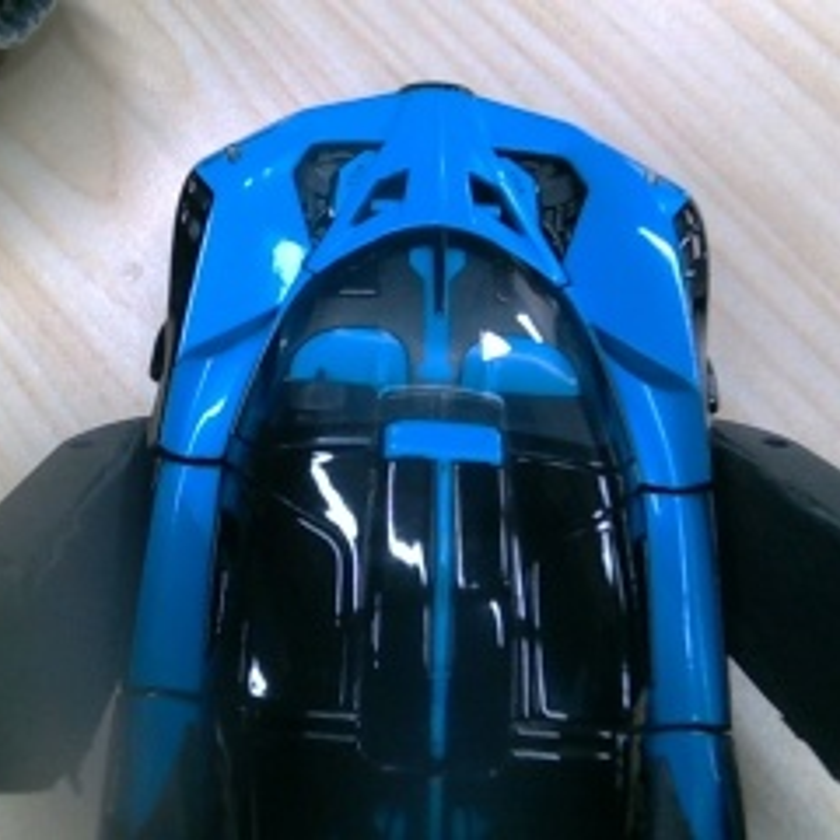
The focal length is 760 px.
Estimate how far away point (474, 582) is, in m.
0.07
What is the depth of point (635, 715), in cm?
7.1
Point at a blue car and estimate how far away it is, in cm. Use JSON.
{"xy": [428, 666], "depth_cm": 6.7}
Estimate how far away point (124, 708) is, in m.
0.07
